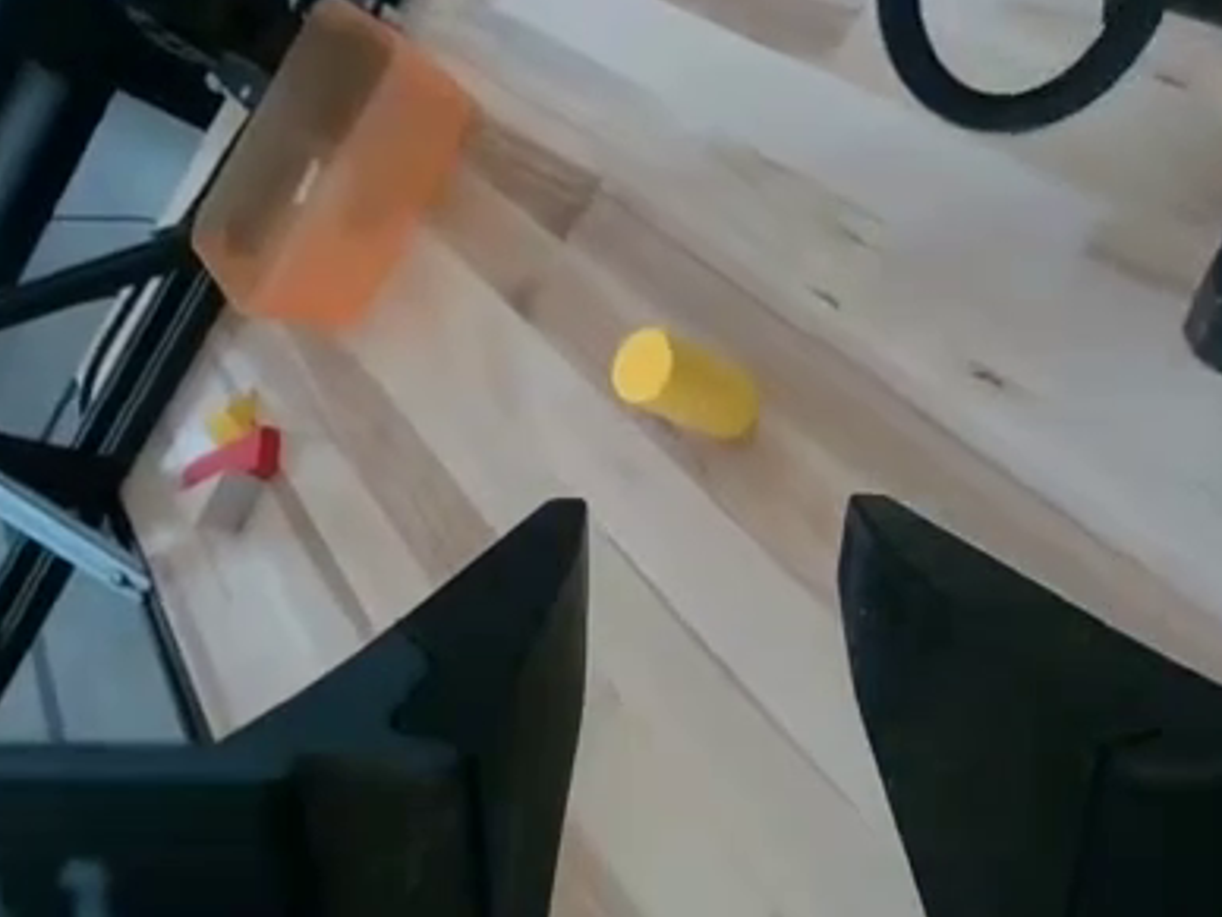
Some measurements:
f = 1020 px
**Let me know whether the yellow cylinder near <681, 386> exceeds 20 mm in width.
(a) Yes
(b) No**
a

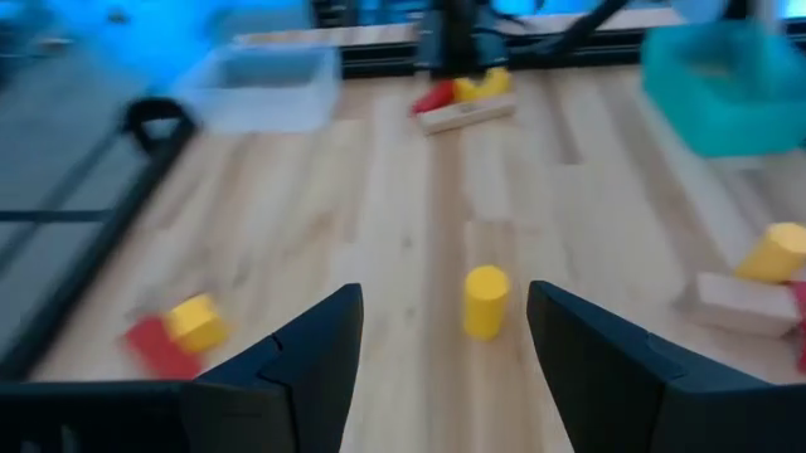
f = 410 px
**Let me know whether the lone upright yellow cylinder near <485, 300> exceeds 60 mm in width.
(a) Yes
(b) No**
b

